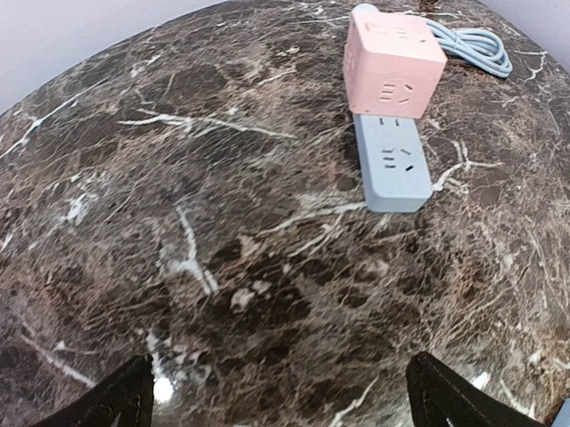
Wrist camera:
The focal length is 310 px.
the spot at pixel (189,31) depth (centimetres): 32
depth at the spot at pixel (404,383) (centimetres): 16
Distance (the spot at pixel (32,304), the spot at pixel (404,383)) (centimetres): 28
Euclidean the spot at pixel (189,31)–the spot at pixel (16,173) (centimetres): 26
